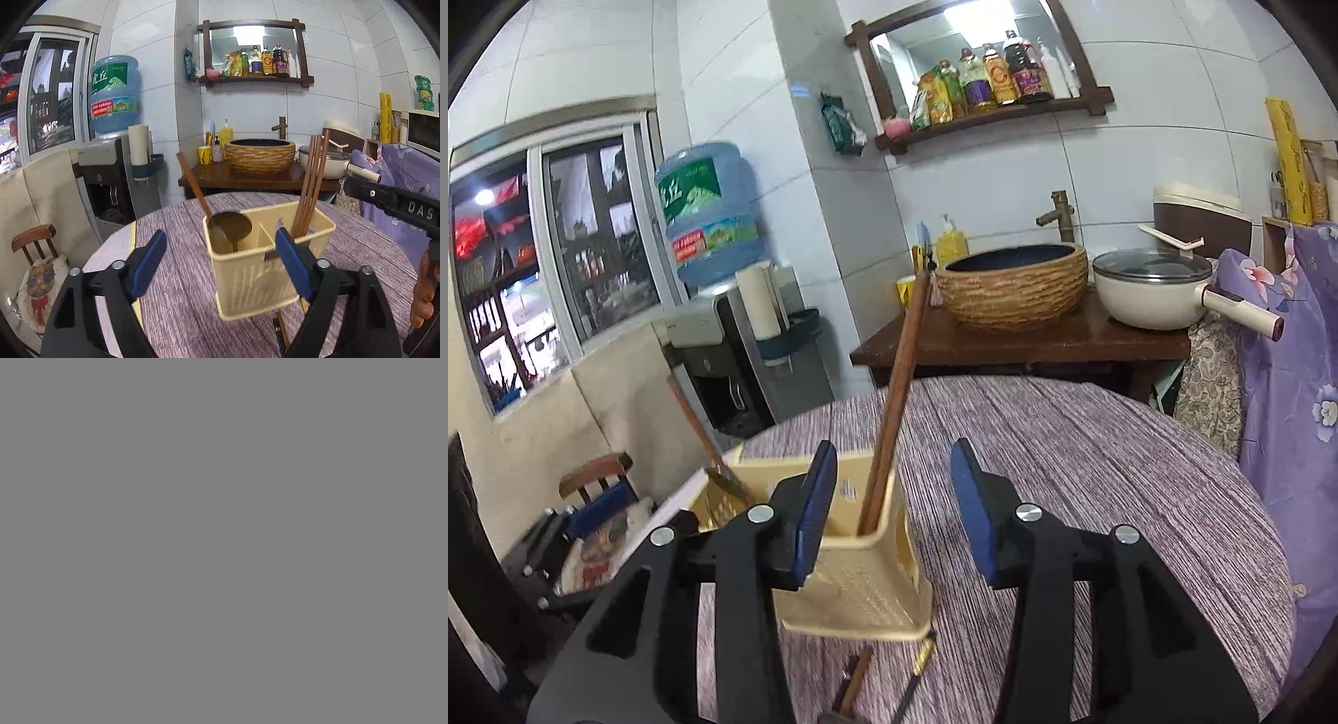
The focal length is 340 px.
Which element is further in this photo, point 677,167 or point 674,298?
point 674,298

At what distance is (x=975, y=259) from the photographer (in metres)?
0.93

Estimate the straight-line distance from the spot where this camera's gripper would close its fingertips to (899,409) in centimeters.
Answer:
5.2

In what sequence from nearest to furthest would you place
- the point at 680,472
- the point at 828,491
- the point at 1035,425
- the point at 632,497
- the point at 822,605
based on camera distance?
the point at 828,491, the point at 822,605, the point at 1035,425, the point at 632,497, the point at 680,472

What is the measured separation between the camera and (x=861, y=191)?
92.3 centimetres

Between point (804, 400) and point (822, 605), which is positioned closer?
point (822, 605)

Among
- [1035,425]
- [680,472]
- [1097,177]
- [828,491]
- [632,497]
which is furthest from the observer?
[680,472]

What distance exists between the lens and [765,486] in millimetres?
227

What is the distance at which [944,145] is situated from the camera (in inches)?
36.27

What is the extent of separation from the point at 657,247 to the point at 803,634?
3.610ft

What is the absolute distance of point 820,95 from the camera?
746 millimetres

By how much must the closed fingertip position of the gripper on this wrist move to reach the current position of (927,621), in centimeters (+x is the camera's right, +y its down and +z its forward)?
(2.6, 16.8, 8.3)

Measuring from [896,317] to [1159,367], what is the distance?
0.76 m

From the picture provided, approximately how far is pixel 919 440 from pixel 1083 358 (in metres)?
0.37

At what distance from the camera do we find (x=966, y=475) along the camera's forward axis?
3.83 inches

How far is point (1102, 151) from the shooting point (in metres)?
0.71

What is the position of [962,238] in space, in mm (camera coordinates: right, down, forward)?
(224, -386, 1018)

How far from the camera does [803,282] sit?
91.4cm

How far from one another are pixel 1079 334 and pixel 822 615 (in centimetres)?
64.3

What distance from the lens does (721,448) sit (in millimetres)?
1013

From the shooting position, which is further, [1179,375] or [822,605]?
[1179,375]

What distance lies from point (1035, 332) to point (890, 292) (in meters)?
0.50

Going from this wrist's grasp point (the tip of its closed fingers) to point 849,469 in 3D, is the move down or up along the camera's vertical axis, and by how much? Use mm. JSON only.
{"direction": "down", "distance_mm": 33}

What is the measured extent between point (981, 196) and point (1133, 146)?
0.52m

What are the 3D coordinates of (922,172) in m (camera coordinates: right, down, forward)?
(0.101, -0.614, 1.001)

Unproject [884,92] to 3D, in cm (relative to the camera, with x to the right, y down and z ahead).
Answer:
(-2.2, -89.5, 88.8)

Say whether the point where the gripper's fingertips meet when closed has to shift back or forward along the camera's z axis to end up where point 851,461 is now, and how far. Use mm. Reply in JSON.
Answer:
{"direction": "forward", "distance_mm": 79}
